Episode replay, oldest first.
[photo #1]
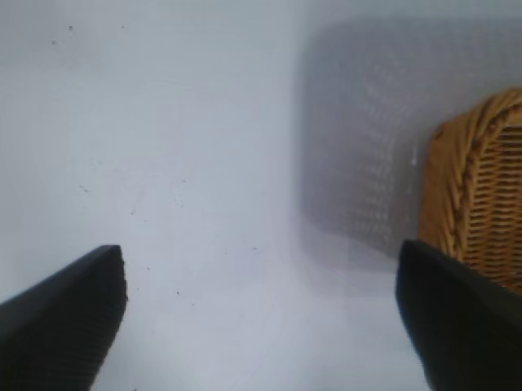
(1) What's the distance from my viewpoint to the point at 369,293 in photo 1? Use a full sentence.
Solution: Seen from the camera, the point at 369,293 in photo 1 lies at a depth of 313 millimetres.
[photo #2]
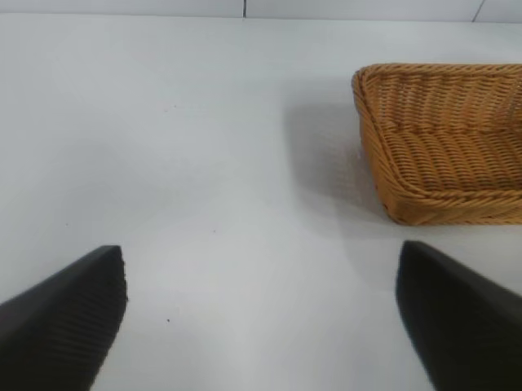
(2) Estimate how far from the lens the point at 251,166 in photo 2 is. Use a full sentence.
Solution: Measured from the camera, the point at 251,166 in photo 2 is 470 millimetres away.
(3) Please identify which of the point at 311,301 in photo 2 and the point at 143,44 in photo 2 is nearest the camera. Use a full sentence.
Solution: Comparing how far the point at 311,301 in photo 2 and the point at 143,44 in photo 2 are from the camera, the nearer is the point at 311,301 in photo 2.
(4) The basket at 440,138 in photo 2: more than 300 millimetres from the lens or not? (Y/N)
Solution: Y
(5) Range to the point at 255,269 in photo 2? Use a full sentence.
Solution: The z-distance from the camera to the point at 255,269 in photo 2 is 380 millimetres.
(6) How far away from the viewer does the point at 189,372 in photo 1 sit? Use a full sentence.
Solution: From the lens, the point at 189,372 in photo 1 is about 308 millimetres away.
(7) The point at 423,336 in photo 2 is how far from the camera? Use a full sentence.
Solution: The camera sees the point at 423,336 in photo 2 at a depth of 109 millimetres.
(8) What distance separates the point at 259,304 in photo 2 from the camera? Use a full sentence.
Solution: From where the picture was taken, the point at 259,304 in photo 2 is about 358 millimetres away.
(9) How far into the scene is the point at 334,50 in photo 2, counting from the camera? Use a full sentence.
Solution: From the lens, the point at 334,50 in photo 2 is about 633 millimetres away.
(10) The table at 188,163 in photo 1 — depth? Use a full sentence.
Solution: The camera sees the table at 188,163 in photo 1 at a depth of 272 millimetres.
